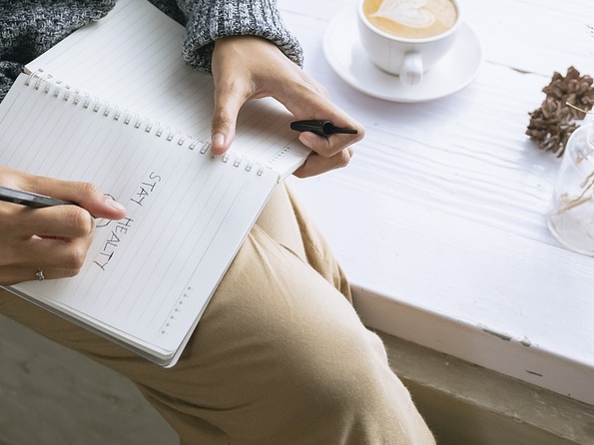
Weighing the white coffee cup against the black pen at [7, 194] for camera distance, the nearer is the black pen.
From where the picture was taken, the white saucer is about 1285mm away.
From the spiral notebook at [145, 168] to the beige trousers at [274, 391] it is 214mm.
